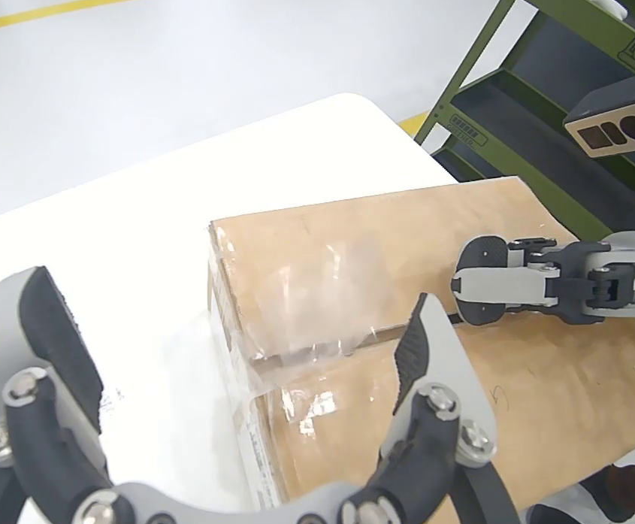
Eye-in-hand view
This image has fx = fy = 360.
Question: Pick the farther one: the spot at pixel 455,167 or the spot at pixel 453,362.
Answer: The spot at pixel 455,167.

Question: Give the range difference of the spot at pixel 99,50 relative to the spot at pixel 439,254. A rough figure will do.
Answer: 118 cm.

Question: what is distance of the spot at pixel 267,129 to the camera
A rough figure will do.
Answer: 58 cm.

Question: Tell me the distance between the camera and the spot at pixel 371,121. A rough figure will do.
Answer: 65 cm.

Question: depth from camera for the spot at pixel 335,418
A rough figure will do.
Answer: 22 cm.

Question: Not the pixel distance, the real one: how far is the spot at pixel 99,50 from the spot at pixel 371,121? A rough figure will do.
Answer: 154 cm.

